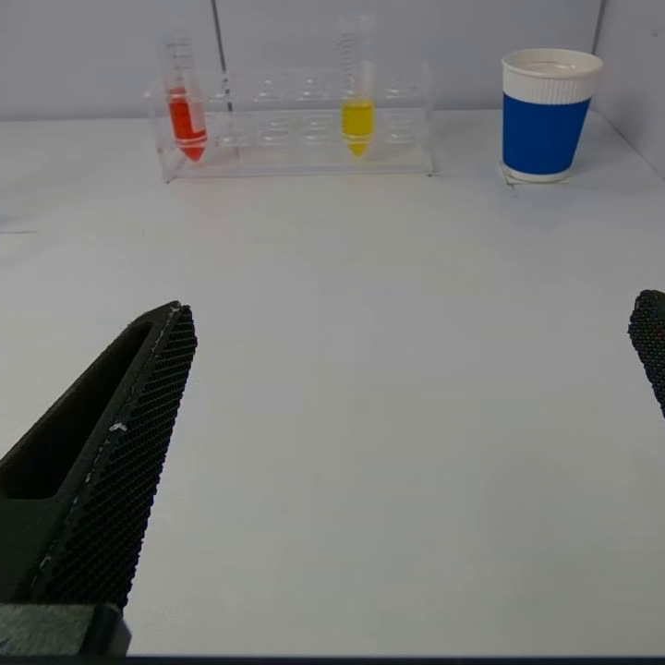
[request] Suppose a toss meant for the test tube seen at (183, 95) hit the blue paper cup instead. Did it go wide to the right or left of the target, as seen by the camera?
Options: left | right
[reply] right
[request] For someone facing the camera, would it be right to tell them the blue paper cup is on their left compared to the test tube?
Options: no | yes
[reply] yes
